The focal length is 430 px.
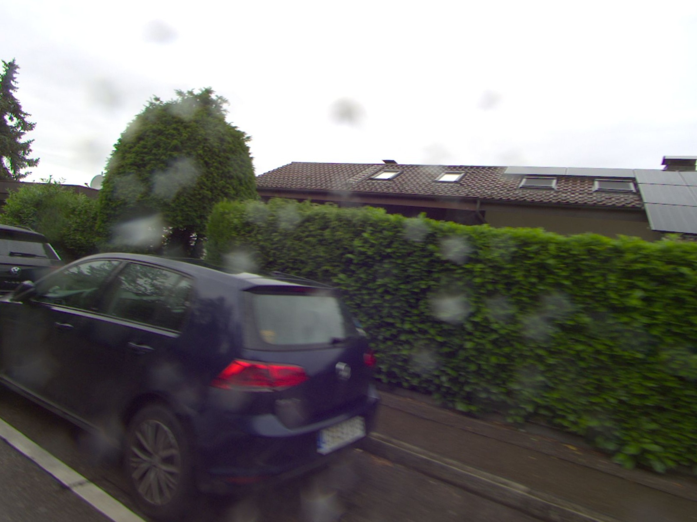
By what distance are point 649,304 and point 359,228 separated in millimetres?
3213

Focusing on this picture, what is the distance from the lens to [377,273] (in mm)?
5398

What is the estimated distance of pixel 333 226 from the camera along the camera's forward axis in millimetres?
5799

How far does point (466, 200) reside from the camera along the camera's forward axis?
41.7 ft

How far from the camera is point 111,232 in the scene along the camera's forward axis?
8327mm

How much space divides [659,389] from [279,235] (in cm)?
475

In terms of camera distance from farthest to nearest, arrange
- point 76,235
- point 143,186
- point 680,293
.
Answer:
point 76,235
point 143,186
point 680,293

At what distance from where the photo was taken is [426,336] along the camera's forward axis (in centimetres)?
497

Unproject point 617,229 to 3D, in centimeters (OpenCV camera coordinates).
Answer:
(729, -83, 1182)

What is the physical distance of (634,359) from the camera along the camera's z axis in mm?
4012

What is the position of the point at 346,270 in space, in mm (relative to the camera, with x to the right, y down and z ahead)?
(-35, 118, 5687)

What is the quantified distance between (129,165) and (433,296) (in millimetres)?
6519

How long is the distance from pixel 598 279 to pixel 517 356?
3.50 feet

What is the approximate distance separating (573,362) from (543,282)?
80cm

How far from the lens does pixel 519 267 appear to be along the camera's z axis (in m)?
4.53

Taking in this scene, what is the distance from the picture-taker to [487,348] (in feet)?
14.8

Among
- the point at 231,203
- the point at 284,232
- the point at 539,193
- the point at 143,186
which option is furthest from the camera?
the point at 539,193

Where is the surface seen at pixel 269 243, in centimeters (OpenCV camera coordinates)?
(-116, -24, 632)

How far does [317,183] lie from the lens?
15.5m

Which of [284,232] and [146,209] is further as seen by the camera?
[146,209]

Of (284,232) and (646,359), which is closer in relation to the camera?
(646,359)

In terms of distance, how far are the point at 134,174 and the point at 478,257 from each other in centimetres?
676

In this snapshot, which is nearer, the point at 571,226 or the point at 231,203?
the point at 231,203
